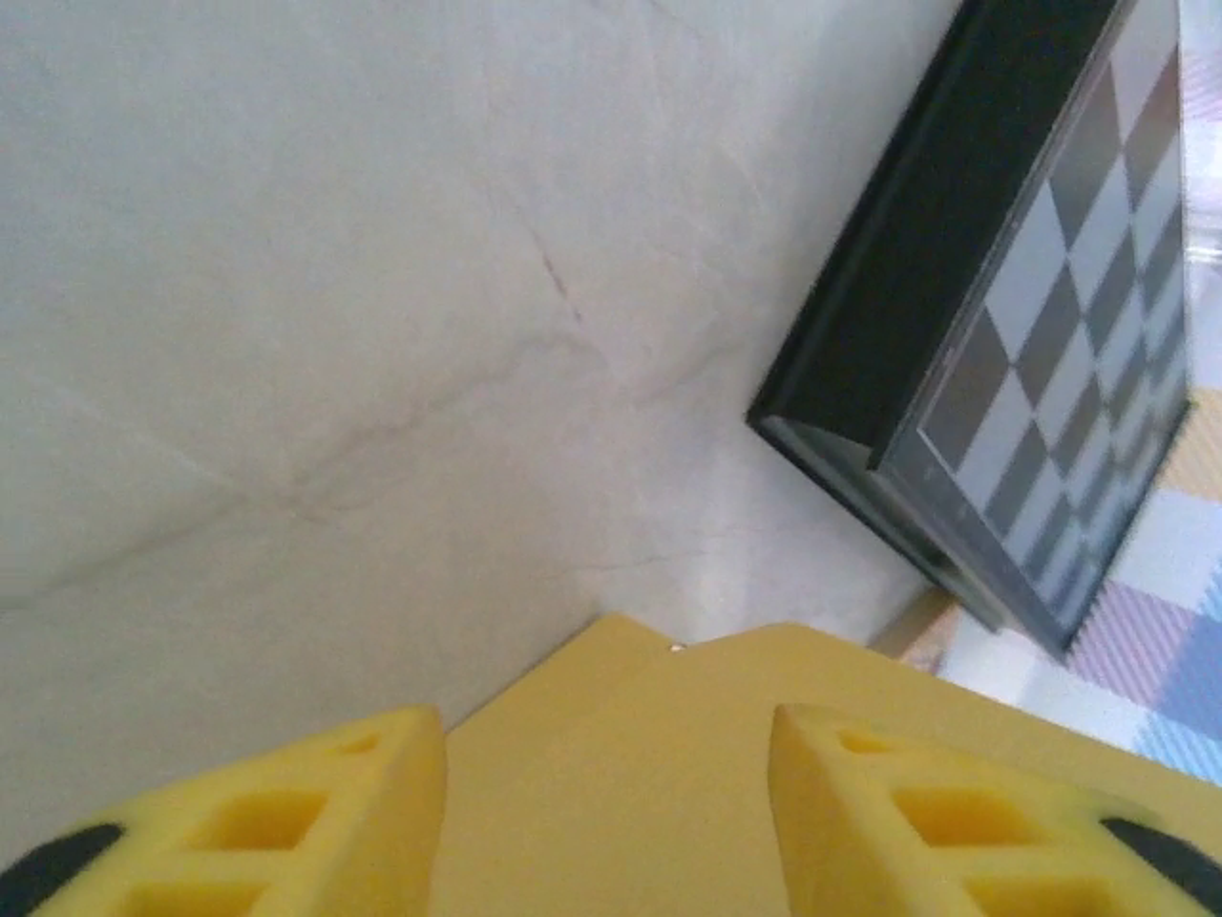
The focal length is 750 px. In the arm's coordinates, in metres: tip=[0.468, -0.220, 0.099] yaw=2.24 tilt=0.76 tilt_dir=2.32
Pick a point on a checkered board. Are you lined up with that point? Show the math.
Checkered board: at (1037, 434)
Going straight down, the gripper lands at: (336, 539)
Error right in the picture ≈ 0.243 m
Error up in the picture ≈ -0.031 m (measured in the arm's xy plane; from this camera angle, the point appears above the landing spot)
Picture right, in the arm's axes = (cos(yaw), sin(yaw)) = (cos(2.24), sin(2.24)) = (-0.620, 0.784)
Picture up, in the arm's axes = (-sin(yaw), cos(yaw)) = (-0.784, -0.620)
Move = error right × picture right + error up × picture up = 0.243 × (-0.620, 0.784) + (-0.031) × (-0.784, -0.620) = (-0.126, 0.210) m
Goal = tip + move = (0.468, -0.220) + (-0.126, 0.210) = (0.342, -0.010) m
Length of the move = √((-0.126)² + 0.210²) = 0.245 m
Lined up (within 0.02 m)? 0.245 ≥ 0.02, so no
